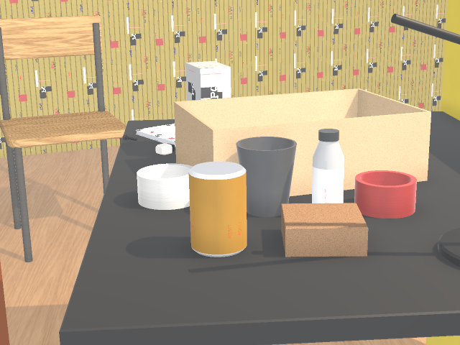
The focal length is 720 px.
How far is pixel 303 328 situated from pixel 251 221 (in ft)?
1.01

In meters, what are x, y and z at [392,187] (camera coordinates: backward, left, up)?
(-1.048, -0.236, -0.021)

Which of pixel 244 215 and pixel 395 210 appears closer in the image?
pixel 244 215

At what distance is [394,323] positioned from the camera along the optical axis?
2.541 feet

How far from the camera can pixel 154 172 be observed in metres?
1.18

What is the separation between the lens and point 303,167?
45.88 inches

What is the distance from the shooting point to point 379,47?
15.965 ft

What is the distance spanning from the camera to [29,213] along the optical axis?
10.466 ft

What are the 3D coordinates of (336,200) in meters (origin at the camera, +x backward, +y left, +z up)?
(-1.055, -0.156, -0.041)

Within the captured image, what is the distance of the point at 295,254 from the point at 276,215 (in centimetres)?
15.9

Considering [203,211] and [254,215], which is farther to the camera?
[254,215]

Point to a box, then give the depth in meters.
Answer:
(323, 230), 0.916 meters

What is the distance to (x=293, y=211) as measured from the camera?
3.205 feet

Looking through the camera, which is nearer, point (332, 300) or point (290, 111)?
point (332, 300)

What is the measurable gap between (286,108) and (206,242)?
1.792 ft

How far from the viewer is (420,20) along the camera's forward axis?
194.20 inches

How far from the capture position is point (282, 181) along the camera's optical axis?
106.1 centimetres

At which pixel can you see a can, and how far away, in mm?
(218,208), 909 mm

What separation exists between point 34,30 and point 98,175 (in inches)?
42.89
